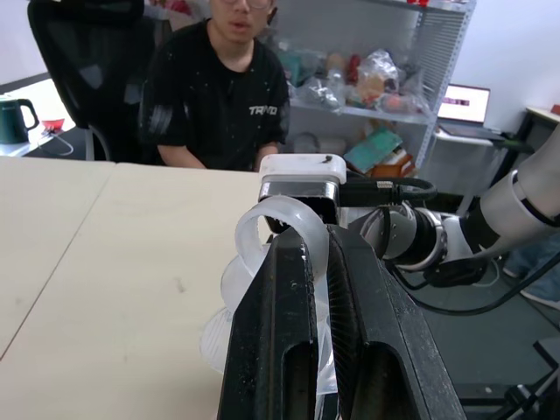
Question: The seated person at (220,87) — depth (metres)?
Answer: The camera is 0.953 metres from the seated person at (220,87).

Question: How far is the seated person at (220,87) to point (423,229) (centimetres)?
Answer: My estimate is 78.4 centimetres.

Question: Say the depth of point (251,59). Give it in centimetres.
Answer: 97.6 centimetres from the camera.

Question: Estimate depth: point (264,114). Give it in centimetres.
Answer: The camera is 106.4 centimetres from point (264,114).

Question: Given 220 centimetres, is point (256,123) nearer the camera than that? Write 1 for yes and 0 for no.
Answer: 1

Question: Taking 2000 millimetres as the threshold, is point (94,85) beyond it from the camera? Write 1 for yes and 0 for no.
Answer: 0

